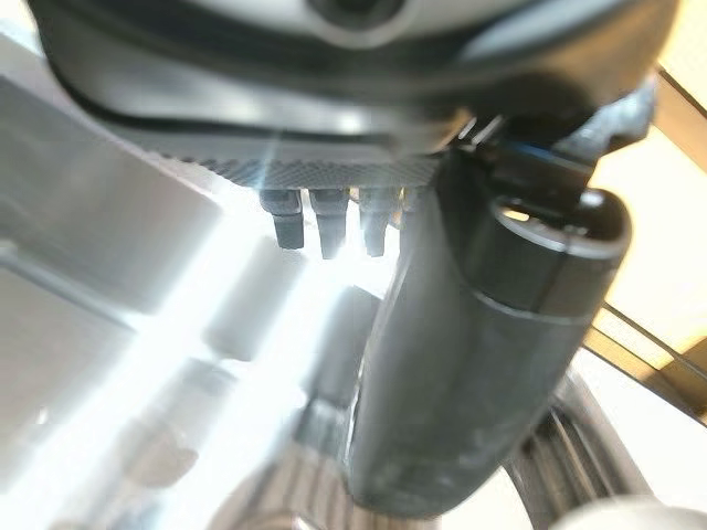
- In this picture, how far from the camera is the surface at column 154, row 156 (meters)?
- ~0.294 meters
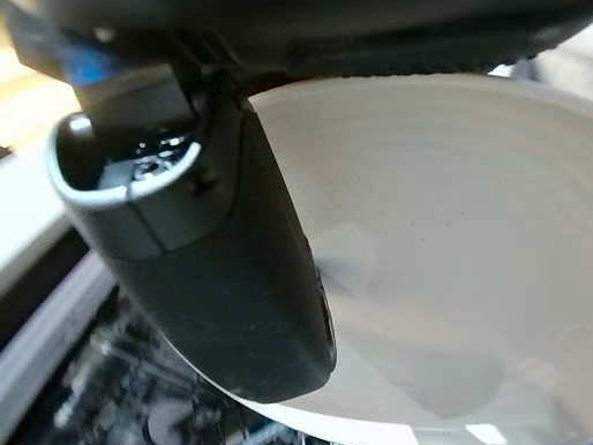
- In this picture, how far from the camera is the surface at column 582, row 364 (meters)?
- ~0.123 meters
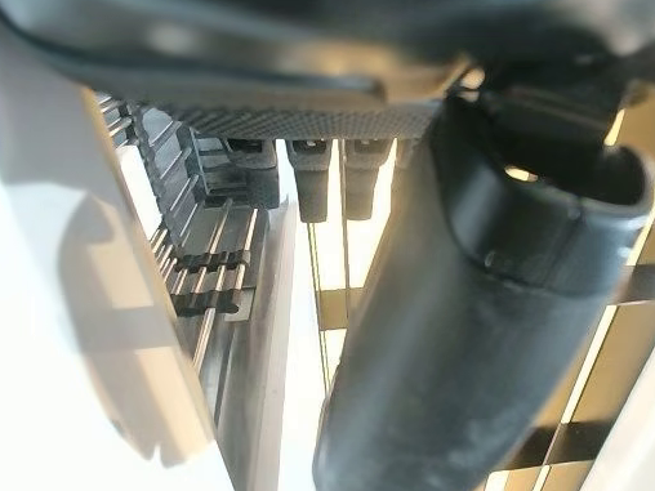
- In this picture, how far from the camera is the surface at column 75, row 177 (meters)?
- ~0.081 meters
